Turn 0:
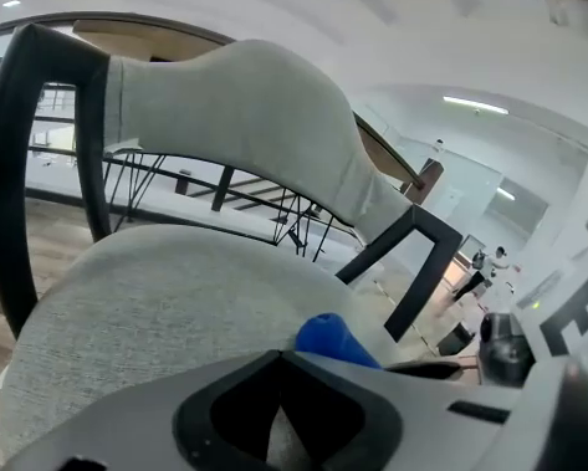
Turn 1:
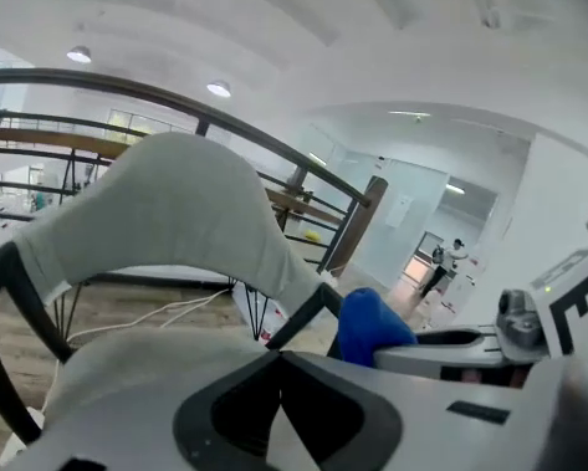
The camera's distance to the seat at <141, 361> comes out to 8.0 inches.
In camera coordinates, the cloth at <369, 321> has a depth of 5.5 inches.
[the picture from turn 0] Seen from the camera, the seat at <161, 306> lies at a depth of 4.9 inches.
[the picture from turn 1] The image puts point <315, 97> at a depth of 112.1 inches.
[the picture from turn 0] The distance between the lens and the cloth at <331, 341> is 4.9 inches.
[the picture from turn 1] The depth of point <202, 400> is 1.8 inches.
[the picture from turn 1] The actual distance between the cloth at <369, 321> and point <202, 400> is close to 5.3 inches.
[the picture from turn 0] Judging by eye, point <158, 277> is 5.9 inches from the camera.
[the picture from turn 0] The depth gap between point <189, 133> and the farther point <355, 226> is 5.1 inches.
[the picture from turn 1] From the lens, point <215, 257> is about 15.5 inches away.
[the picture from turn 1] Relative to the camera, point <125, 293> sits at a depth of 28.4 inches.
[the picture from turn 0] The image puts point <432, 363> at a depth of 4.3 inches.
